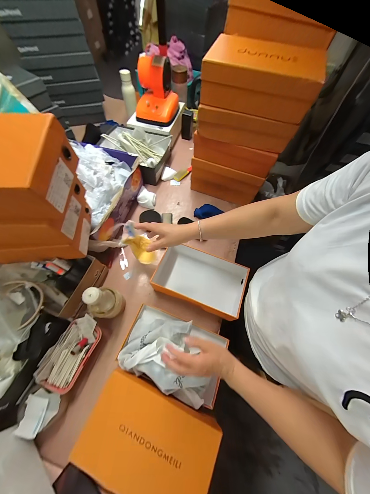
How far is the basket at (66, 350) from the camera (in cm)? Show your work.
Endpoints: (90, 316), (47, 389)
True size ≈ 23.4 cm
Apparent size = sqrt((90 - 47)^2 + (389 - 316)^2) = 85 px
Focal length ≈ 170 px
Distance from the camera = focal length * true size / apparent size = 170 * 23.4 / 85 = 46.8 cm
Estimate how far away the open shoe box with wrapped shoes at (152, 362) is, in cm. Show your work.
Endpoints: (125, 338), (218, 383)
True size ≈ 29.4 cm
Apparent size = sqrt((218 - 125)^2 + (383 - 338)^2) = 103 px
Distance from the camera = focal length * true size / apparent size = 170 * 29.4 / 103 = 48.5 cm
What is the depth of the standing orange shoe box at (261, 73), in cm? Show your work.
Endpoints: (201, 69), (321, 89)
True size ≈ 34.0 cm
Apparent size = sqrt((321 - 201)^2 + (89 - 69)^2) = 122 px
Distance from the camera = focal length * true size / apparent size = 170 * 34.0 / 122 = 47.4 cm
